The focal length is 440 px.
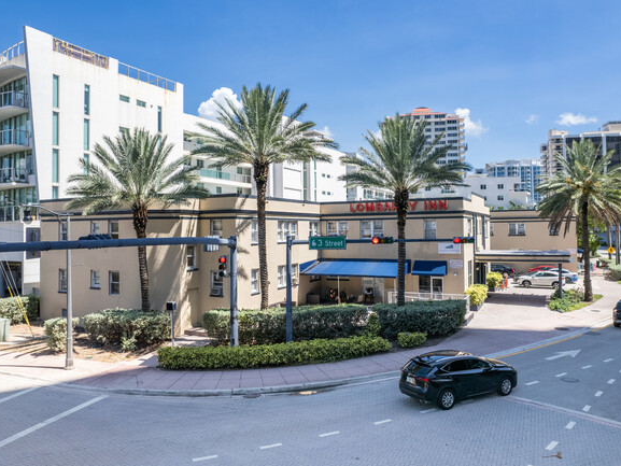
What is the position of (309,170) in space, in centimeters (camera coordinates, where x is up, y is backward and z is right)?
(869, -6096, -13)

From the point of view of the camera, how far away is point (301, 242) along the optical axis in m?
20.4

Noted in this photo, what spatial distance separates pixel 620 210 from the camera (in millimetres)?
30698

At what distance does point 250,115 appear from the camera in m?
24.1

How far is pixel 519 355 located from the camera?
18971 millimetres

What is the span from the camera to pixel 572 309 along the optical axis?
96.6ft

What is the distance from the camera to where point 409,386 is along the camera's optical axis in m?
13.1

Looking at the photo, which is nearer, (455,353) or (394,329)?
(455,353)

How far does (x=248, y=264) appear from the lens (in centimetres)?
2791

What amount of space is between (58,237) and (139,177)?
11187 millimetres

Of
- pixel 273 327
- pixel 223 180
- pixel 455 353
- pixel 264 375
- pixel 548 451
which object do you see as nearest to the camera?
pixel 548 451

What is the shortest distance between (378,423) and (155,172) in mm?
18198

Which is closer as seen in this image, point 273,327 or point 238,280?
point 273,327

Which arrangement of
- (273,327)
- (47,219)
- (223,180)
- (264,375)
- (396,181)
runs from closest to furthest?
(264,375) → (273,327) → (396,181) → (47,219) → (223,180)

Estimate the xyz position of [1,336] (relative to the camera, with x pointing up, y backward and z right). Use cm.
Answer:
(-587, -2536, -1754)

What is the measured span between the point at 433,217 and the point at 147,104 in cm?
3068

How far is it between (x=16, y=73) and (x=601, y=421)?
4435 cm

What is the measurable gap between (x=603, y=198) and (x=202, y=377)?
29718 mm

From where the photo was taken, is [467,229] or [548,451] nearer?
[548,451]

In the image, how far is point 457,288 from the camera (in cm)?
3094

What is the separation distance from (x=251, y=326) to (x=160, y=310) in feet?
25.9

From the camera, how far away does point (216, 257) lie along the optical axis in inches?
1105

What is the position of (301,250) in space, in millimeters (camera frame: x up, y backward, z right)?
(-1303, -33278, -643)
